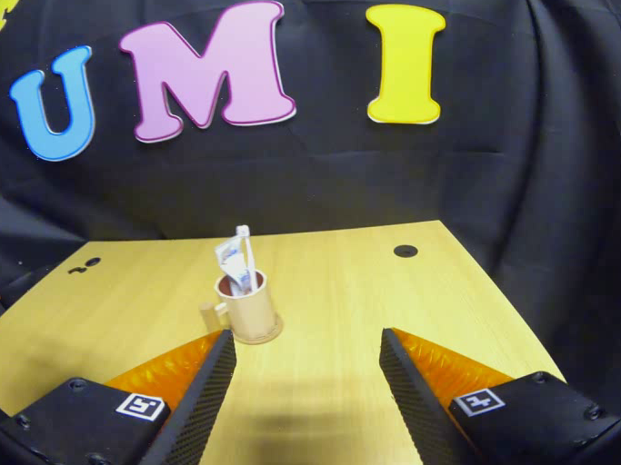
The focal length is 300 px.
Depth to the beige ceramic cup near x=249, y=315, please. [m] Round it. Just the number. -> 0.40
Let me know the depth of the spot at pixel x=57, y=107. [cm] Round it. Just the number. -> 45
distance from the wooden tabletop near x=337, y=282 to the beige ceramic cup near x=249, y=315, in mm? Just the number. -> 198
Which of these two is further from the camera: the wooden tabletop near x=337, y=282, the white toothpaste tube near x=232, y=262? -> wooden tabletop
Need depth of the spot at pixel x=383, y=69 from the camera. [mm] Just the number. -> 498
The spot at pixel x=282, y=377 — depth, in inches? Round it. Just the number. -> 13
